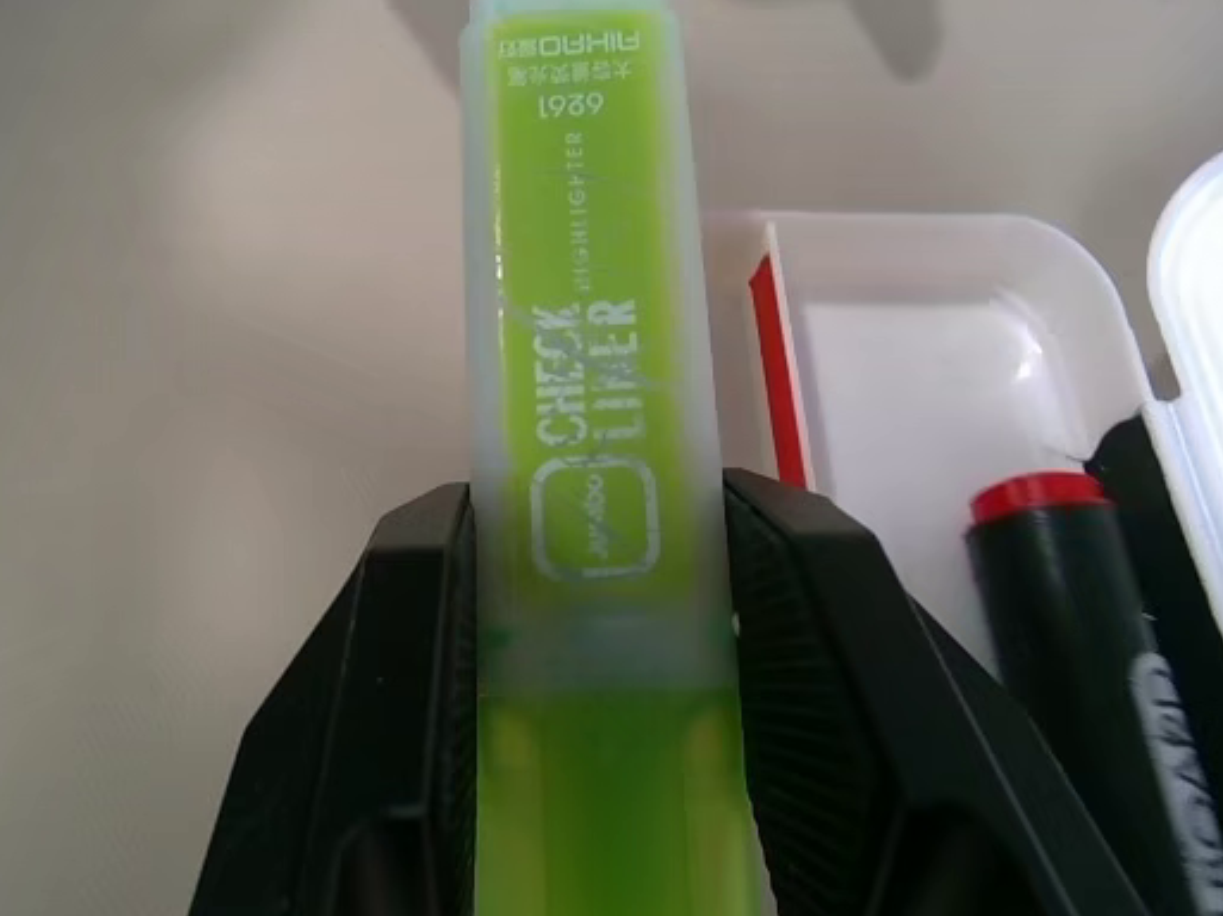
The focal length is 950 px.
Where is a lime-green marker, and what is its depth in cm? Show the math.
Location: (618, 893)
Edge pixels: (473, 490), (719, 487)
Size in the image = √((719 - 473)² + (490 - 487)²) = 246 px
Real size ≈ 2.3 cm
Depth = focal length · real size / size in the image = 950 · 2.3 / 246 = 8.9 cm
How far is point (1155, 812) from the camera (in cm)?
11.7
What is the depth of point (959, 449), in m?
0.147
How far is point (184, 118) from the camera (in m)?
0.174
